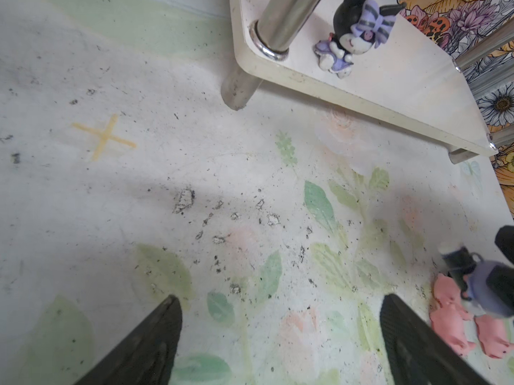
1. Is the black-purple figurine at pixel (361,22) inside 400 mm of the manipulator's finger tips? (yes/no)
yes
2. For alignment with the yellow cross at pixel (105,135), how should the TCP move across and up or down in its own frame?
108 mm left / 41 mm up
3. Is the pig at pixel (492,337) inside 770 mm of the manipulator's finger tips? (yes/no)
yes
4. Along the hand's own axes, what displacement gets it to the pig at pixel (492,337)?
262 mm right / 214 mm down / 116 mm forward
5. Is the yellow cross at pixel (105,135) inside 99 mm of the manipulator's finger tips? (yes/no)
no
